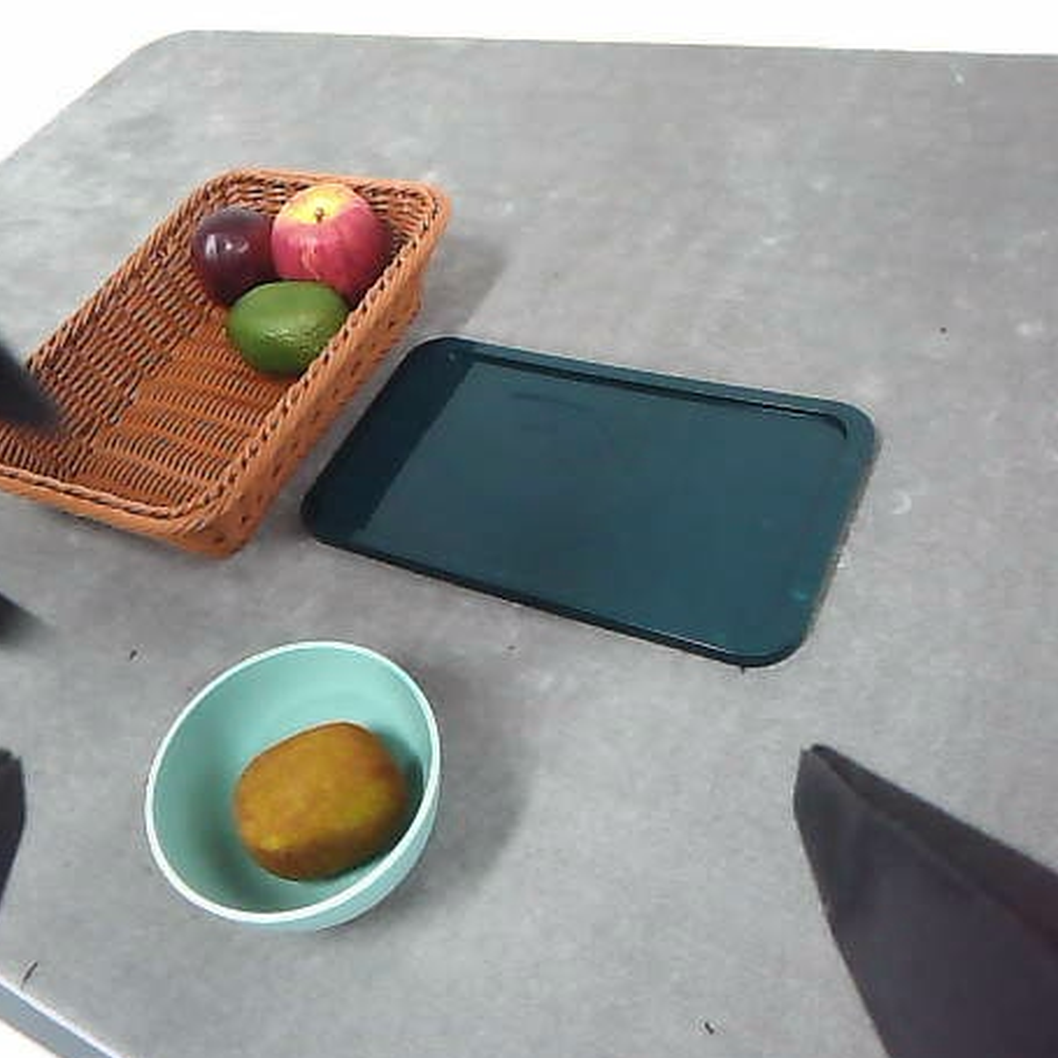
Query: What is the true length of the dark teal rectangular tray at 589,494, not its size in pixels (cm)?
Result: 26.9 cm.
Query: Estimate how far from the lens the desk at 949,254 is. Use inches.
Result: 23.4 in.
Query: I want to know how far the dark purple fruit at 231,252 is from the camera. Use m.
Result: 0.646 m.
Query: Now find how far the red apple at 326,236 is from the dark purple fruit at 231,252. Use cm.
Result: 6.7 cm.
